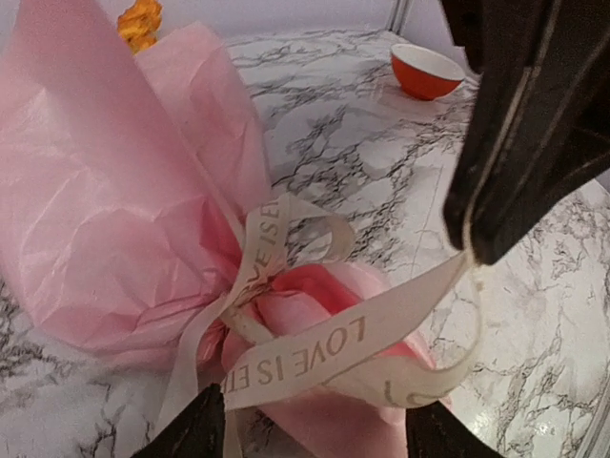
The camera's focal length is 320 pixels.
Suppose you stand behind the camera facing the same way. Which shoulder, right or left, is the pink paper located at (117, 148) closer to?
Answer:
left
Would the horizontal pixel coordinate of the centre be smaller than that of the pink paper located at (117, 148)?
Answer:
no
